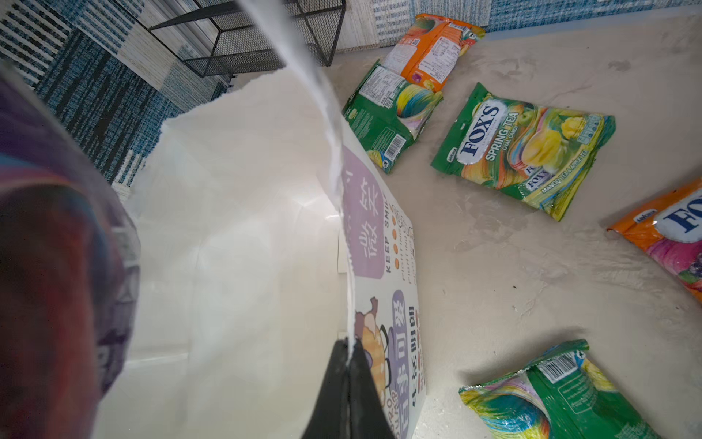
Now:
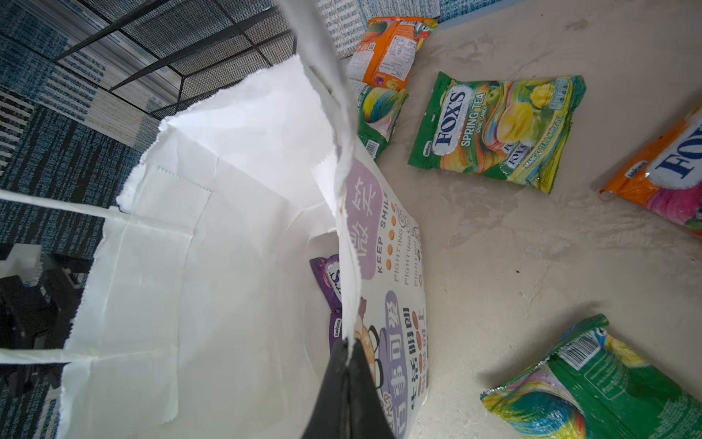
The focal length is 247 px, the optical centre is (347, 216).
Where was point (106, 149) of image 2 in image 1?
[133, 87]
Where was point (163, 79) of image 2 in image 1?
[200, 29]
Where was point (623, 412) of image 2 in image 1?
[586, 426]
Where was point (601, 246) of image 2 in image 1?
[596, 279]
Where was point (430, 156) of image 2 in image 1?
[453, 162]
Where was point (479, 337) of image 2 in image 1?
[467, 339]
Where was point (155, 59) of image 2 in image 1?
[195, 7]
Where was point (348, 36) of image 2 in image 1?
[393, 26]
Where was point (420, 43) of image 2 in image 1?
[464, 50]
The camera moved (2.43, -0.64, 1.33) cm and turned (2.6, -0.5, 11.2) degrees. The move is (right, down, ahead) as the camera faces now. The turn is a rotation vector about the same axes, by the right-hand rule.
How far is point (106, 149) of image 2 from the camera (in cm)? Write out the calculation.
Same point in image 1: (133, 87)
Lens distortion: small, but non-square pixels can throw off triangulation
Estimated depth ≈ 51.9 cm
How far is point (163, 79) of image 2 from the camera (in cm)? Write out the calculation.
Same point in image 1: (200, 29)
Lens distortion: small, but non-square pixels can throw off triangulation
Estimated depth ≈ 57.2 cm
